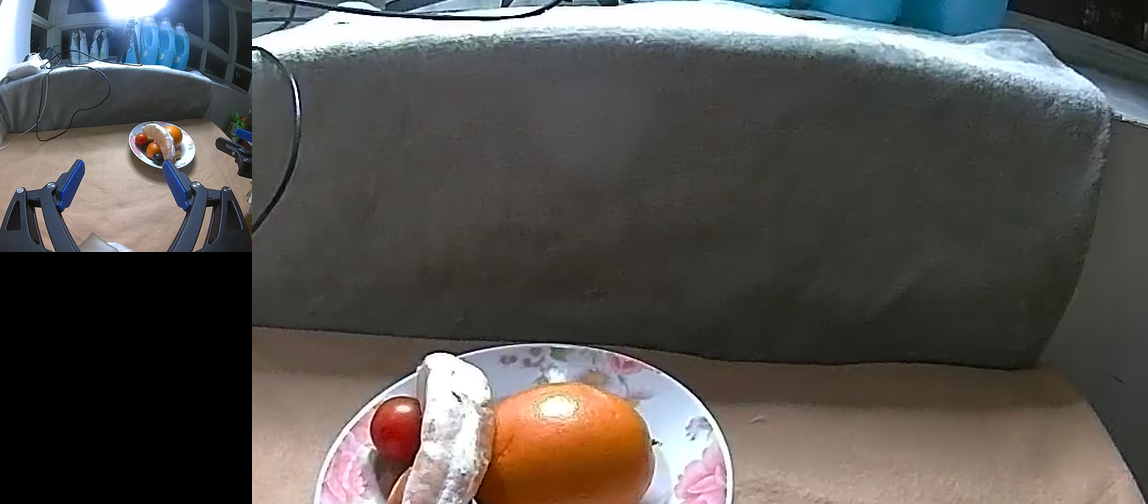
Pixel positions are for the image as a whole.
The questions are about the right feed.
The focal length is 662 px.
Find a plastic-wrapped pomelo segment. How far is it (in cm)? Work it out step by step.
Position in the image: (446, 480)
Edge pixels: (409, 468), (481, 481)
Size in pixels = √((481 − 409)² + (481 − 468)²) = 73 px
Actual size ≈ 2.5 cm
Depth = focal length × actual size ÷ size in pixels = 662 × 2.5 ÷ 73 = 22.7 cm
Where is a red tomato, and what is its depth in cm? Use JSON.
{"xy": [397, 426], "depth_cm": 27.5}
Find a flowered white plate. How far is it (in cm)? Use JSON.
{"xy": [703, 500], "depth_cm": 26.0}
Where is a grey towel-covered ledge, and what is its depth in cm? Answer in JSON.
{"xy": [553, 158], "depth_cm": 32.7}
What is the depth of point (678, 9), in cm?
31.3
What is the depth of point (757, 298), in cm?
36.0
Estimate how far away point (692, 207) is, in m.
0.33
